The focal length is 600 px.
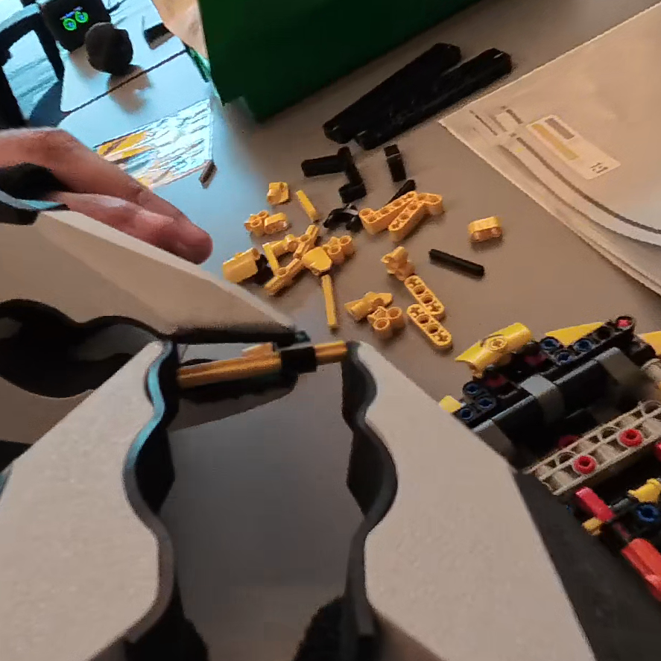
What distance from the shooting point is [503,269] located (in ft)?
0.982

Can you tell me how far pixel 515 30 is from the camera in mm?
451

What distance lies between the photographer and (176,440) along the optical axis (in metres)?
0.286

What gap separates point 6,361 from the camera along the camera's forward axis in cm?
15.7

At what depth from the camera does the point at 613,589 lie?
0.245 feet

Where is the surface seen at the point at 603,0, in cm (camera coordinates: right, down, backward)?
(16.9, -20.3, -43.9)

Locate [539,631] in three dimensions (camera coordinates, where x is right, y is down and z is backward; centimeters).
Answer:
(2.4, 3.5, -6.8)

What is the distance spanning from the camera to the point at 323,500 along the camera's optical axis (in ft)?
0.781

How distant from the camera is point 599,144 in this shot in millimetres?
336

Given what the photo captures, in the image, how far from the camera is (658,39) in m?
0.385

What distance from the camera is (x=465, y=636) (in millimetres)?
67
